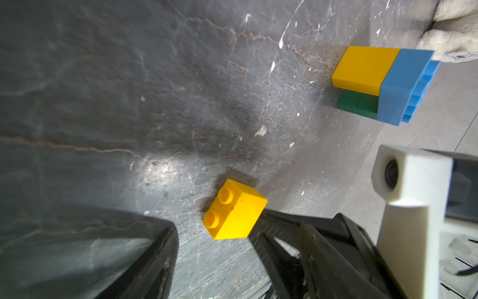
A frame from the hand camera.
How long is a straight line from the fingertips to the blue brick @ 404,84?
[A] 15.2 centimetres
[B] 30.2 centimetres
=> [A] 15.2 centimetres
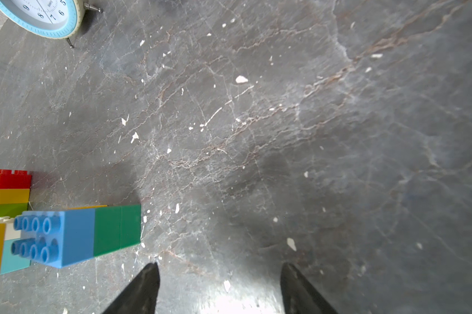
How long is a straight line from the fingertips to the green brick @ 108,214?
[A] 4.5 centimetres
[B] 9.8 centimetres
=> [B] 9.8 centimetres
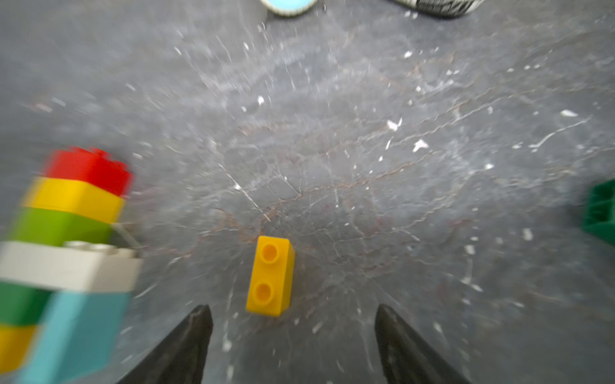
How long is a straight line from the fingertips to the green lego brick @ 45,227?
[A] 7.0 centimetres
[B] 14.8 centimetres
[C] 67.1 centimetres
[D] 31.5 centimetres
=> [B] 14.8 centimetres
